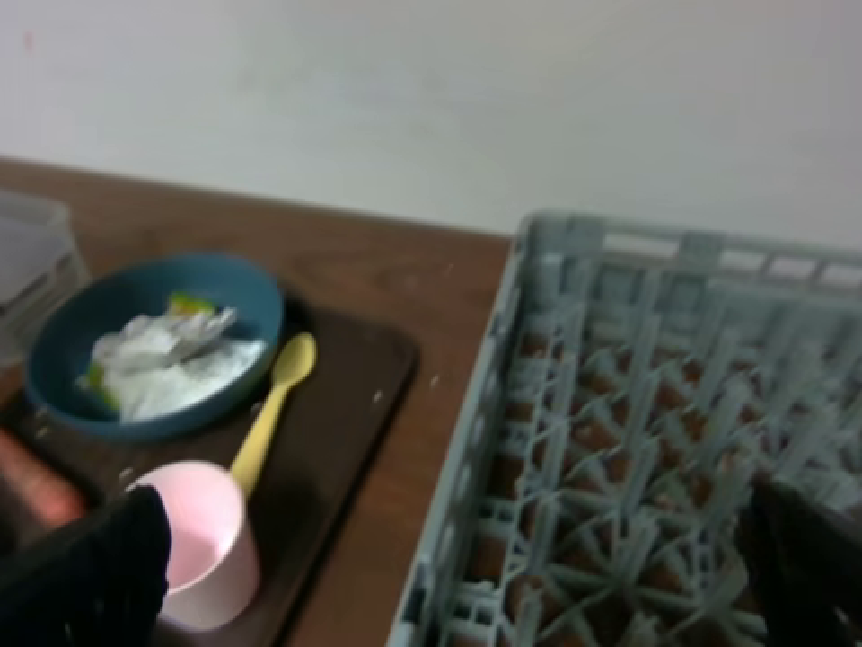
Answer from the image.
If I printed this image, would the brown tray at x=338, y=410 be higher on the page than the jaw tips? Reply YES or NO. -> YES
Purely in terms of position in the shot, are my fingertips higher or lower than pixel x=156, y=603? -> higher
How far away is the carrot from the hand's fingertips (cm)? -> 41
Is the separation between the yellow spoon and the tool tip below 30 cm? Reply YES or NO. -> NO
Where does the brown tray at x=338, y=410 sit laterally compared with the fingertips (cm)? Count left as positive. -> +9
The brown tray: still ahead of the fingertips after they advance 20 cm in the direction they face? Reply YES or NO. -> YES
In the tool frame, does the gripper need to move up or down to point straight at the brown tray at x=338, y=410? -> down
